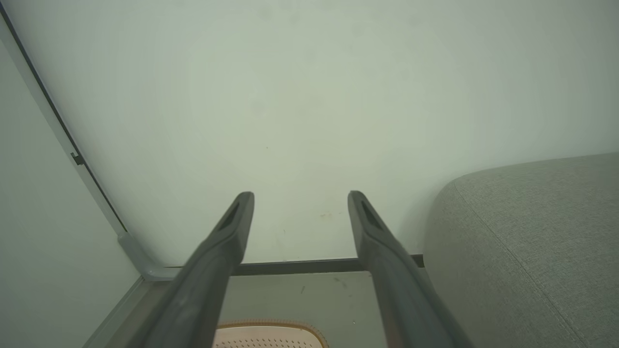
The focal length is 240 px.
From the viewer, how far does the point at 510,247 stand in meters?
0.30

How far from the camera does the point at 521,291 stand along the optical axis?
266 millimetres

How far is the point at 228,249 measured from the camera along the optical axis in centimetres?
8.6

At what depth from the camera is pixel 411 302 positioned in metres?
0.06

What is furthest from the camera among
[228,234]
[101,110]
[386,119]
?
[101,110]

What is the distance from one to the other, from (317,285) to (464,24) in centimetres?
69.1

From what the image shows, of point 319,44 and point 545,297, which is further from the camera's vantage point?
point 319,44

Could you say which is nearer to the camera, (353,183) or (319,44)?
(319,44)

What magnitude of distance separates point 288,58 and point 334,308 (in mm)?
608

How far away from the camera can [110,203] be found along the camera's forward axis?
711 mm

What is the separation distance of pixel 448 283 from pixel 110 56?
844mm

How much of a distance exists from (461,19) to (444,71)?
0.09 meters

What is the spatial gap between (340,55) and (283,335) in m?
0.57

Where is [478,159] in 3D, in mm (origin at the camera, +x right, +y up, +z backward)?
(366, 75, -511)

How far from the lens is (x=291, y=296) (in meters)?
0.69

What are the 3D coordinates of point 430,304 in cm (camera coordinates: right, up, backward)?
(3.1, -2.9, -6.1)

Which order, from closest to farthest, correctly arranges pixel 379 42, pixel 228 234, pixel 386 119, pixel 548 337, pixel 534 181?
pixel 228 234
pixel 548 337
pixel 534 181
pixel 379 42
pixel 386 119

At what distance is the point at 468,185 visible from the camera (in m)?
0.44

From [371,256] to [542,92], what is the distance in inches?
22.91

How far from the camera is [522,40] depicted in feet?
1.30

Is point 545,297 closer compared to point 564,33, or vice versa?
point 545,297

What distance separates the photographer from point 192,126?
1.867ft

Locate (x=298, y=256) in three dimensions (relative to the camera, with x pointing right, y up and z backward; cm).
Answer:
(-3.6, -19.3, -73.3)
